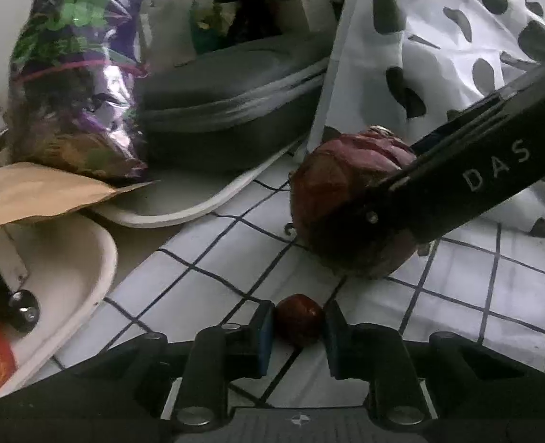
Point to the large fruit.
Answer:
[331,183]

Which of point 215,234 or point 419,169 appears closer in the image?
point 419,169

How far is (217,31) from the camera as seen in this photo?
38.4 cm

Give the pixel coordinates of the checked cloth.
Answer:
(518, 322)

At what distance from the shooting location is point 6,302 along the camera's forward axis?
16.5 cm

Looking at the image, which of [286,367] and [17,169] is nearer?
[286,367]

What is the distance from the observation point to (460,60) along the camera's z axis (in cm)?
23.0

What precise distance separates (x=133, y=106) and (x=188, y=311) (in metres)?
0.153

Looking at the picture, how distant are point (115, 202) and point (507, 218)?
27.5 centimetres

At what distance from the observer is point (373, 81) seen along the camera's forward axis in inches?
9.53

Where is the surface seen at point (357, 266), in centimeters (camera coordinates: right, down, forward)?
(4.0, 2.1, 16.3)

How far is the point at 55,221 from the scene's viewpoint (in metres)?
0.227

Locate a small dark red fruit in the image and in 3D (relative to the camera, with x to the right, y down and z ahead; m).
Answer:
(299, 325), at (0.011, 0.044, 0.146)

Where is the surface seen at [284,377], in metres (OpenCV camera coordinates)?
(0.004, 0.068, 0.146)

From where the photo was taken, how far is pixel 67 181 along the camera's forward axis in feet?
0.646

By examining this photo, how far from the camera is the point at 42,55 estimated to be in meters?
0.190

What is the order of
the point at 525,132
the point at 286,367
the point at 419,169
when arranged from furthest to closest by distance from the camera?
the point at 286,367
the point at 419,169
the point at 525,132

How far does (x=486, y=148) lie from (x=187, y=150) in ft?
0.648

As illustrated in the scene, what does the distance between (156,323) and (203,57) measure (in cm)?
25.9

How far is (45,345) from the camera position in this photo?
0.496ft
